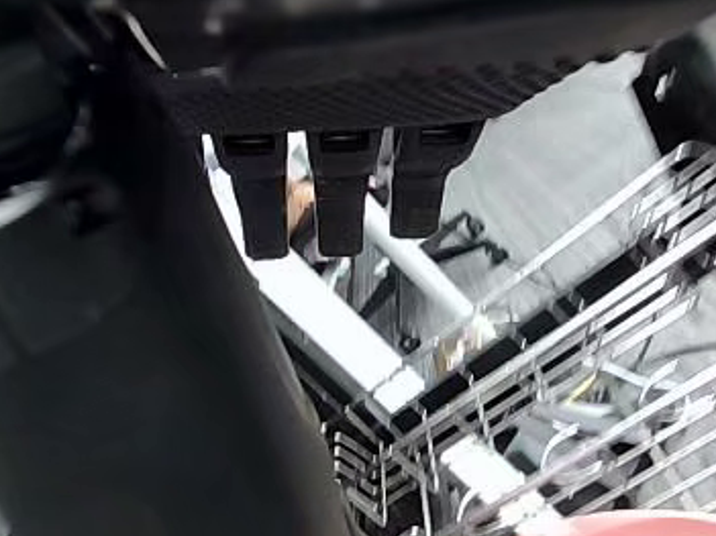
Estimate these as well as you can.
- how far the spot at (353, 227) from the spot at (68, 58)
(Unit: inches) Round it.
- 4 inches
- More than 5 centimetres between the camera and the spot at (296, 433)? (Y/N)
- Y
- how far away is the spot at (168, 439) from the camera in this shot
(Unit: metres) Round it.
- 0.06 metres
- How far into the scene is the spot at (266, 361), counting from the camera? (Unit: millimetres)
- 66 millimetres
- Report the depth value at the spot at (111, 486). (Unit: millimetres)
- 59 millimetres
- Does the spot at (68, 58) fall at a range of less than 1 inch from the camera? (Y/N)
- N
